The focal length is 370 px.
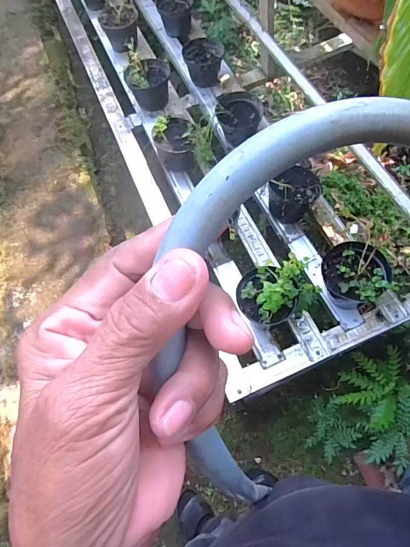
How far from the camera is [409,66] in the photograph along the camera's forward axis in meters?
0.51

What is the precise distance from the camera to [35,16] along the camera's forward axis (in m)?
2.24

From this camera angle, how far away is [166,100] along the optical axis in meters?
1.51

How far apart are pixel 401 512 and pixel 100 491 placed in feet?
0.66

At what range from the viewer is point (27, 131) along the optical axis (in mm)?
1914

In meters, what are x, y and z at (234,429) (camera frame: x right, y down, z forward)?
(0.106, 0.544, 1.283)

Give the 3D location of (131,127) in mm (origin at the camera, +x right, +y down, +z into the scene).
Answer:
(-288, -576, 1478)

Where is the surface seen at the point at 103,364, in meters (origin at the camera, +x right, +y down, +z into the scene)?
(-0.031, 0.029, 0.118)

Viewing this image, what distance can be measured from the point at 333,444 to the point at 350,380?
0.692 feet

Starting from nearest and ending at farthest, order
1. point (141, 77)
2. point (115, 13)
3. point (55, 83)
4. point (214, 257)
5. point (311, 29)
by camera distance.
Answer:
1. point (214, 257)
2. point (141, 77)
3. point (115, 13)
4. point (311, 29)
5. point (55, 83)

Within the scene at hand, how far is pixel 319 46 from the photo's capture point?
5.071 feet

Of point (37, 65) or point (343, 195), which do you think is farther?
point (37, 65)

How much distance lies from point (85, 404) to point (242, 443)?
1284 mm

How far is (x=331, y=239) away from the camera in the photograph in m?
1.18

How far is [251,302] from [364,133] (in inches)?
35.46

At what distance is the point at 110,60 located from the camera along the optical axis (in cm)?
164.4

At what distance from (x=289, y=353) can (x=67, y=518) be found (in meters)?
0.98

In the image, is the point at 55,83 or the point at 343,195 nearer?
the point at 343,195

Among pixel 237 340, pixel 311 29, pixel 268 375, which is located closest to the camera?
pixel 237 340

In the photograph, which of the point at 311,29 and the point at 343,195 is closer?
the point at 343,195

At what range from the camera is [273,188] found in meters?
1.18

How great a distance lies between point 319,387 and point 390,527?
3.877 ft

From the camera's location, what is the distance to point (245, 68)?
2.01m
